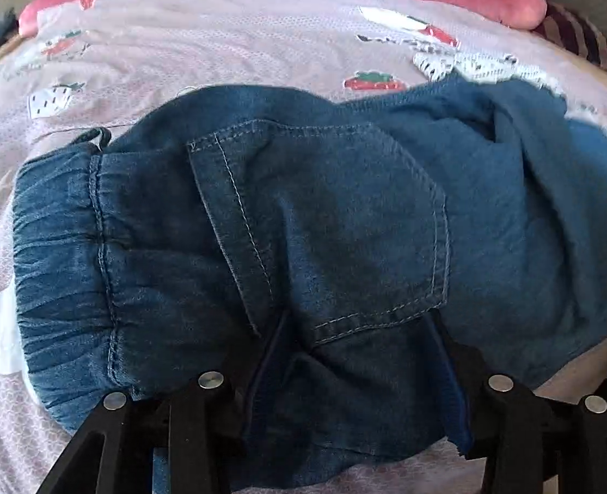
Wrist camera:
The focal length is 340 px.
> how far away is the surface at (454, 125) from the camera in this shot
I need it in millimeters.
171 mm
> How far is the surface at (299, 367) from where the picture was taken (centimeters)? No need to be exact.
11 cm
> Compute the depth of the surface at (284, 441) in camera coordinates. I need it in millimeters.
101 mm
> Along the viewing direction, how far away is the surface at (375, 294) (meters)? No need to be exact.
0.12 m
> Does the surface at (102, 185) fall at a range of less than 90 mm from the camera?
no
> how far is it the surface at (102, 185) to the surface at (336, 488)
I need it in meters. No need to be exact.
0.15 m
